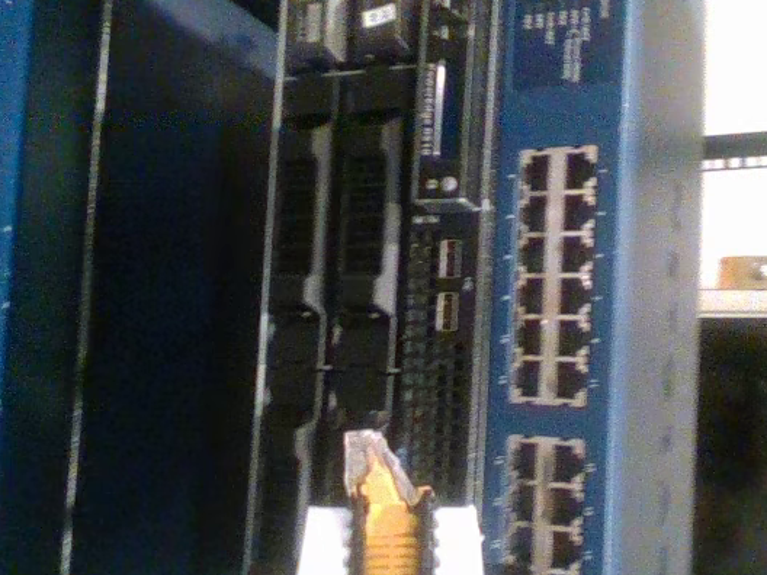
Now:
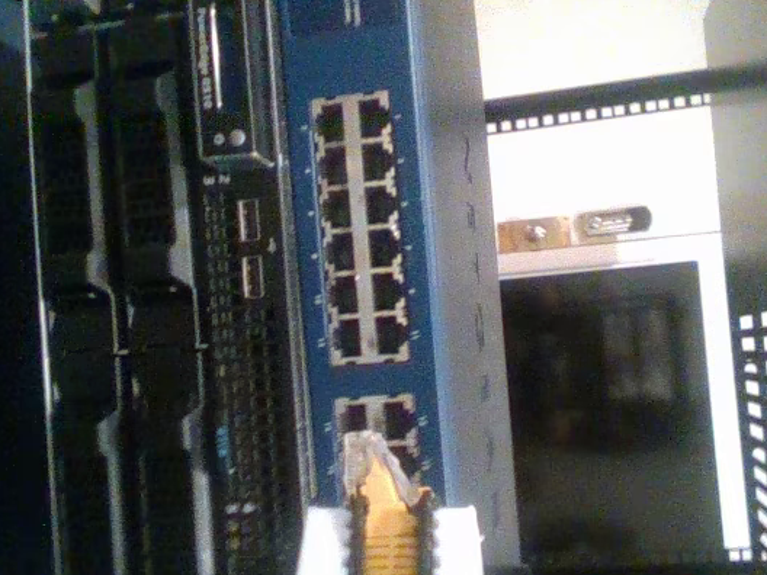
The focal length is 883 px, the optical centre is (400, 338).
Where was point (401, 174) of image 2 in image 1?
[600, 227]
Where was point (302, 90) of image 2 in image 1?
[515, 141]
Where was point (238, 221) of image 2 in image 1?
[441, 259]
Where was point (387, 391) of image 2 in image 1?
[559, 434]
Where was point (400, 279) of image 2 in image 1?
[585, 328]
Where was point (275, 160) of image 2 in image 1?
[480, 205]
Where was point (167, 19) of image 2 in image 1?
[401, 70]
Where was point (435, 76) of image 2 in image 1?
[648, 131]
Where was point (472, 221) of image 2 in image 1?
[675, 269]
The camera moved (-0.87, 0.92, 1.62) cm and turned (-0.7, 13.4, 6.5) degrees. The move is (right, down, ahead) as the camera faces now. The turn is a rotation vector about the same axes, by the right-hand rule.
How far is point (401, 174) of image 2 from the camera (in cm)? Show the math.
In image 1: (600, 227)
Lens distortion: small
Corrected for the turn = (600, 227) rotated by (0.7, -13.4, -6.5) degrees = (377, 209)
Parallax in y = 209 - 174 = 35 px
Pixels from centre = 209 - 338 = -129 px
Depth = (focal length * move down - pixels from centre * move ahead) / parallax = (883 * 0.92 - (-129) * 1.62) / 35 = (812.36 - (-208.98)) / 35 = 1021.34 / 35 = 29.2 cm
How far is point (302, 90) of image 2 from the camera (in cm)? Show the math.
In image 1: (515, 141)
Lens distortion: small
Corrected for the turn = (515, 141) rotated by (0.7, -13.4, -6.5) degrees = (284, 130)
Parallax in y = 130 - 90 = 40 px
Pixels from centre = 130 - 338 = -208 px
Depth = (focal length * move down - pixels from centre * move ahead) / parallax = (883 * 0.92 - (-208) * 1.62) / 40 = (812.36 - (-336.96)) / 40 = 1149.32 / 40 = 28.7 cm
